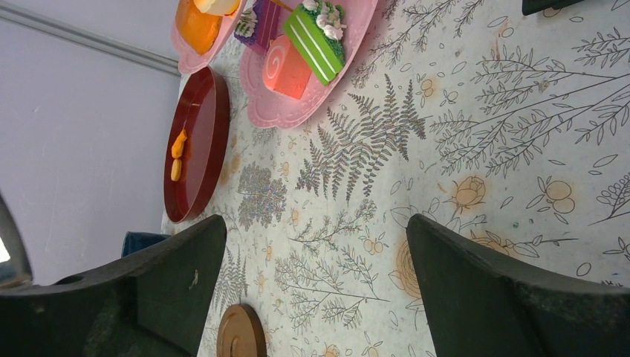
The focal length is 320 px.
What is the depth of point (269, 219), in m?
0.372
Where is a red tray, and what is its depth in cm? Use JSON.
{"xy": [202, 111], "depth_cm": 63.7}
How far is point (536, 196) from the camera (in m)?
0.164
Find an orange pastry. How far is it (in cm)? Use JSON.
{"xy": [197, 25], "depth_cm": 29.0}
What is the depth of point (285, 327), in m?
0.317
